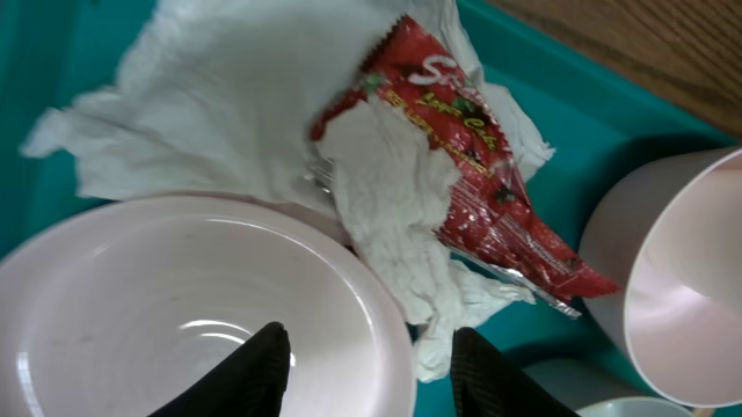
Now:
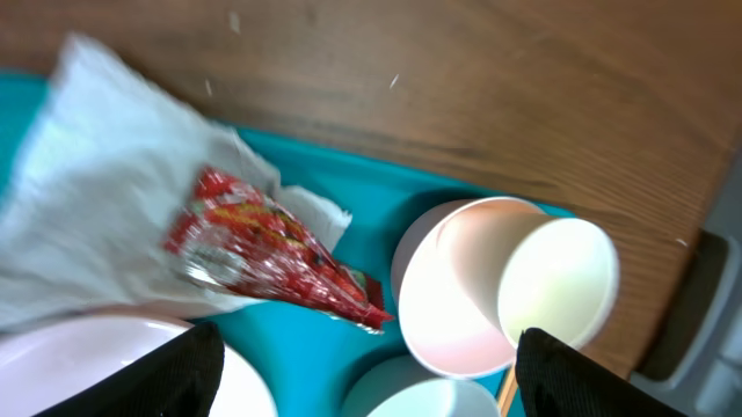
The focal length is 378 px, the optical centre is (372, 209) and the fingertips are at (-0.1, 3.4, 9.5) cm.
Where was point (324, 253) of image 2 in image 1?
[519, 184]
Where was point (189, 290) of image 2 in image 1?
[326, 200]
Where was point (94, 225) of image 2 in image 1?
[244, 86]
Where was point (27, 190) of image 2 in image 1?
[167, 26]
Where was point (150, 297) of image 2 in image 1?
[287, 197]
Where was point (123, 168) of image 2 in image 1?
[294, 18]
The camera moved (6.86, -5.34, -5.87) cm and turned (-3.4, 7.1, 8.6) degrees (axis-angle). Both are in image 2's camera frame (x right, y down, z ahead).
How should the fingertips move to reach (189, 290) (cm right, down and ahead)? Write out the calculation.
In image 1: (326, 200)
Lens distortion: small
Corrected for the turn = (326, 200) rotated by (3.4, -7.1, -8.6) degrees = (275, 188)
Disparity in y = 188 − 290 = -102 px
Pixels from centre = 188 − 209 = -21 px
Depth = (focal length × move down − pixels from centre × move ahead) ÷ disparity = (378 × (-5.34) − (-21) × (-5.87)) ÷ (-102) = (-2018.52 − 123.27) ÷ (-102) = -2141.79 ÷ (-102) = 21.0 cm
Right of the camera = (x − centre x) × depth ÷ focal length = (189 − 372) × 21.0 ÷ 378 = -10.2 cm
Down from the camera = (y − centre y) × depth ÷ focal length = (290 − 209) × 21.0 ÷ 378 = 4.5 cm
Offset = (right, down, depth) − fingertips = (-10.2, 4.5, 21.0) − (-0.1, 3.4, 9.5) = (-10.1, 1.1, 11.5) cm
Between the fingers? no
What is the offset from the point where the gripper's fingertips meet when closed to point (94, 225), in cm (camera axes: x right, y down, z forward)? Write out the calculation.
In image 1: (244, 86)
Lens distortion: small
Corrected for the turn = (244, 86) rotated by (3.4, -7.1, -8.6) degrees = (166, 79)
Disparity in y = 79 − 225 = -146 px
Pixels from centre = 79 − 209 = -130 px
Depth = (focal length × move down − pixels from centre × move ahead) ÷ disparity = (378 × (-5.34) − (-130) × (-5.87)) ÷ (-146) = (-2018.52 − 763.1) ÷ (-146) = -2781.62 ÷ (-146) = 19.1 cm
Right of the camera ≈ -14.3 cm
Down from the camera ≈ 0.8 cm
Offset = (right, down, depth) − fingertips = (-14.3, 0.8, 19.1) − (-0.1, 3.4, 9.5) = (-14.2, -2.6, 9.6) cm
Between the fingers? no
